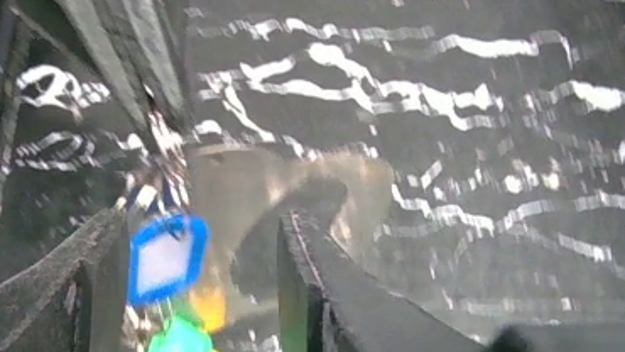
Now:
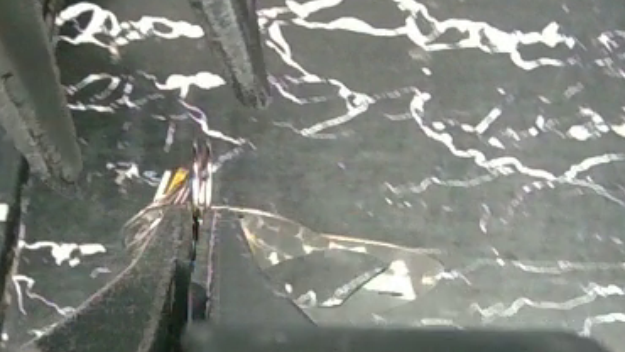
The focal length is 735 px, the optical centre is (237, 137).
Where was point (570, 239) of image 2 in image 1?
[511, 281]
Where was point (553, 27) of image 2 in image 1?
[483, 88]
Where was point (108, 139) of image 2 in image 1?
[71, 195]
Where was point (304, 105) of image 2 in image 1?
[259, 161]
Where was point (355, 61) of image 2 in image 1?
[307, 122]
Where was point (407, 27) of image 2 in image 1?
[354, 90]
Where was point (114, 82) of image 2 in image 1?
[76, 141]
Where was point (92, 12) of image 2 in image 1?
[53, 75]
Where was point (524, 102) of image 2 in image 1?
[463, 156]
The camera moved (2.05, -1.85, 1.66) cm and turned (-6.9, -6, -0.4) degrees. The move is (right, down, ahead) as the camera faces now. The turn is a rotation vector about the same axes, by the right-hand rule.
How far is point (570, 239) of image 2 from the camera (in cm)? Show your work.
In image 1: (511, 281)
Lens distortion: small
Without the rotation = (511, 281) rotated by (6.9, 6, 0.4) degrees = (596, 197)
Disparity in y = 197 - 239 = -42 px
Pixels from centre = 197 - 137 = 60 px
Depth = (focal length * move down - pixels from centre * move ahead) / disparity = (735 * (-1.85) - 60 * 1.66) / (-42) = (-1359.75 - 99.6) / (-42) = -1459.35 / (-42) = 34.7 cm
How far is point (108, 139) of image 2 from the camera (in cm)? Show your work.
In image 1: (71, 195)
Lens distortion: small
Without the rotation = (71, 195) rotated by (6.9, 6, 0.4) degrees = (151, 105)
Disparity in x = 151 - 108 = 43 px
Pixels from centre = 151 - 237 = -86 px
Depth = (focal length * move right - pixels from centre * move ahead) / disparity = (735 * 2.05 - (-86) * 1.66) / 43 = (1506.75 - (-142.76)) / 43 = 1649.51 / 43 = 38.4 cm
